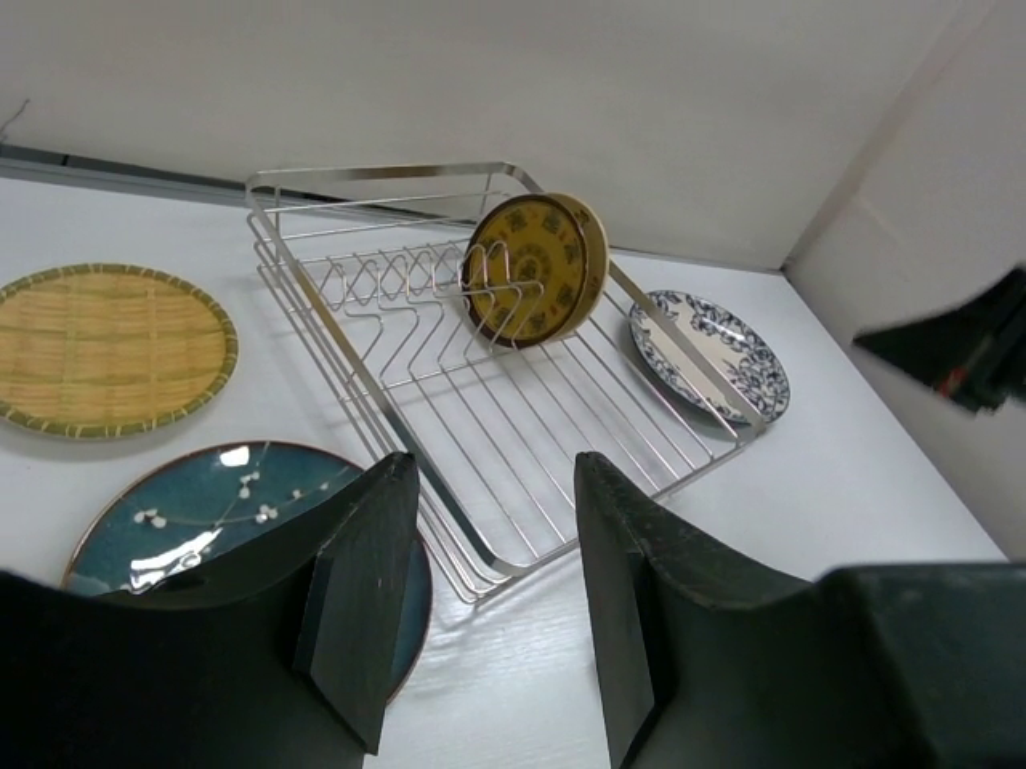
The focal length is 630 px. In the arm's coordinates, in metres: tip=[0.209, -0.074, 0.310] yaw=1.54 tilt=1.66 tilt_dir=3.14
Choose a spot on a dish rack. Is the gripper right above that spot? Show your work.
Dish rack: pixel (481, 401)
Spot straight below the gripper: below the picture
Offset right in the picture ≈ 0.081 m
Offset up in the picture ≈ 0.319 m
Picture right, in the arm's axes = (cos(yaw), sin(yaw)) = (cos(1.54), sin(1.54)) = (0.031, 1.000)
Picture up, in the arm's axes = (-sin(yaw), cos(yaw)) = (-1.000, 0.031)
Move = offset right · picture right + offset up · picture up = 0.081 · (0.031, 1.000) + 0.319 · (-1.000, 0.031) = (-0.316, 0.091) m
New position = tip + move = (0.209, -0.074) + (-0.316, 0.091) = (-0.107, 0.017) m
Length of the move = √((-0.316)² + 0.091²) = 0.329 m
Lined up (within 0.02 m)? 0.329 ≥ 0.02, so no
